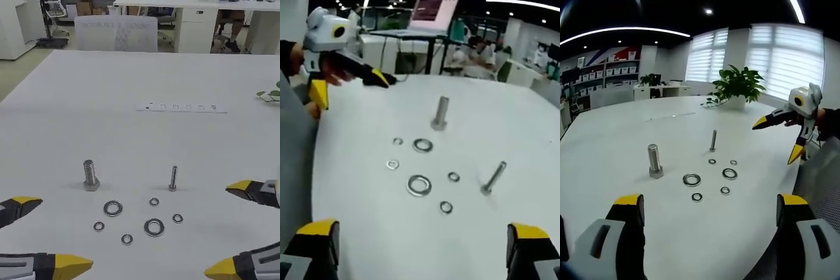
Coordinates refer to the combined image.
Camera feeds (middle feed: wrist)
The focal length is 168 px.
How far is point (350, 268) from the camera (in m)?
0.136
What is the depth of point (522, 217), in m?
0.205
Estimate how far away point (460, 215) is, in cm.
20.4
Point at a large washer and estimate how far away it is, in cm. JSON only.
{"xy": [418, 185], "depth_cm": 23.2}
